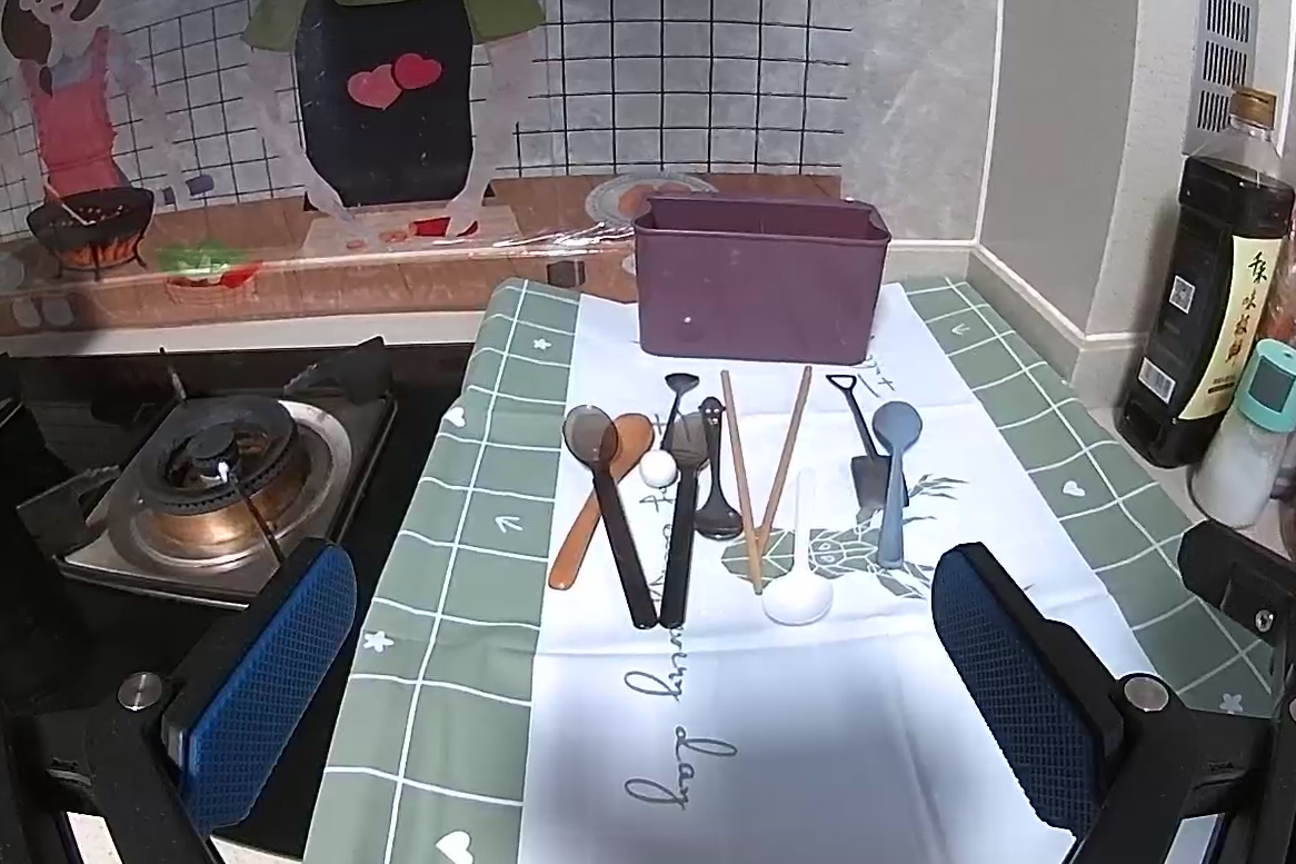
- If the round-headed spoon near (900, 425) tows the dark spoon near (591, 435) behind it, which way is the pair heading in the image, right or left?
- Right.
- If the dark spoon near (591, 435) and the round-headed spoon near (900, 425) were both pushed rightward across the camera's view, which of the round-headed spoon near (900, 425) or the dark spoon near (591, 435) would be in the lead?
- The round-headed spoon.
